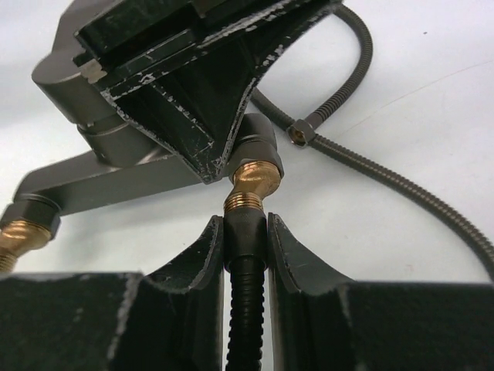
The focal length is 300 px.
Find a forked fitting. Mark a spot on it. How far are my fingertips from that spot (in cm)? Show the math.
Where the fingertips would meet: pixel (248, 221), depth ≈ 14.9 cm
Forked fitting: pixel (21, 236), depth ≈ 17.0 cm
Ahead = object depth - fingertip depth = 17.0 - 14.9 = 2.1 cm
Right of the fingertips ≈ -13.0 cm
Down from the fingertips ≈ 1.1 cm
Distance = √(ahead² + right² + down²) = √(2.1² + (-13.0)² + 1.1²) = 13.2 cm
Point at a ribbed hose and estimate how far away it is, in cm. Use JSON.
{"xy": [252, 281], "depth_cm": 7.2}
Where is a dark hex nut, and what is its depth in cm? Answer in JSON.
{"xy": [38, 212], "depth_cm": 18.0}
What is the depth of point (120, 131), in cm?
16.2
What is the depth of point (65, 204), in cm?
19.4
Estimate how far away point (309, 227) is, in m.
0.252
